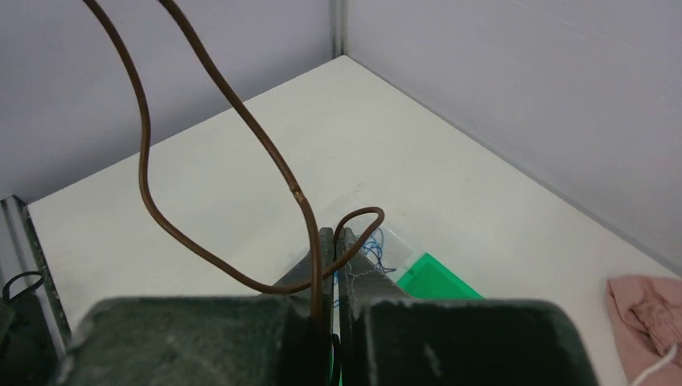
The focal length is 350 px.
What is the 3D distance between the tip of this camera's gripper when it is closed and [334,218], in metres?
0.414

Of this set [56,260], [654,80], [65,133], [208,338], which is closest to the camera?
[208,338]

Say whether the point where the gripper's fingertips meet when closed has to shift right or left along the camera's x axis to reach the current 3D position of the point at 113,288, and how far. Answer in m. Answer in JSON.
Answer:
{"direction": "left", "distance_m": 0.321}

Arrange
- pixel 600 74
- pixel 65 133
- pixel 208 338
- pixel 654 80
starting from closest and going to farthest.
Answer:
pixel 208 338
pixel 654 80
pixel 600 74
pixel 65 133

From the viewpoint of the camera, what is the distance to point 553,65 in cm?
51.0

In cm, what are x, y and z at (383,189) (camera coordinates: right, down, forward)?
(7.5, -0.8, 59.7)

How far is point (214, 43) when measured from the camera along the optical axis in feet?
2.190

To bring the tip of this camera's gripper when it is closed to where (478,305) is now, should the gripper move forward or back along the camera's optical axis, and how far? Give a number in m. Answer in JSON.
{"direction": "back", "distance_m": 0.116}

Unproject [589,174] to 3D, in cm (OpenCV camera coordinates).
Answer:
(40.1, -3.2, 55.3)

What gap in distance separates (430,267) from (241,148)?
41.5 cm

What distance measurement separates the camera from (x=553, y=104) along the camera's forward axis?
539mm

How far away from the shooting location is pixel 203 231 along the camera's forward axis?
1.800 ft

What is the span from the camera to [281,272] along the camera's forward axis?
0.506 metres

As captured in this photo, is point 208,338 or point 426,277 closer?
point 208,338

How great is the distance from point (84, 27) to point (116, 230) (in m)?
0.312

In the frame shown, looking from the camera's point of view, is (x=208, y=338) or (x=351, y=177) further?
(x=351, y=177)

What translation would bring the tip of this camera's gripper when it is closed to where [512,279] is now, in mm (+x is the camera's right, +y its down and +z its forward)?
(251, 106, 348)

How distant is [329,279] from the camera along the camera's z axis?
0.298 ft

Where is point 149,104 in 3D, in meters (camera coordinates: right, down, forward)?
(-0.362, -0.170, 0.657)

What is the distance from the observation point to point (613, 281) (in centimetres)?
45.8

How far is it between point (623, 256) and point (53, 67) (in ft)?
2.985

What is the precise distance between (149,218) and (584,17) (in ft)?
2.278

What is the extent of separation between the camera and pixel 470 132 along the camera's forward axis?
683 mm

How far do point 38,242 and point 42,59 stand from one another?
27.9 centimetres

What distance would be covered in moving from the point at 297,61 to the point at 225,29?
0.201 meters

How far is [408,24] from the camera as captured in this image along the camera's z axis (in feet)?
2.216

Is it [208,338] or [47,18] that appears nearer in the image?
[208,338]
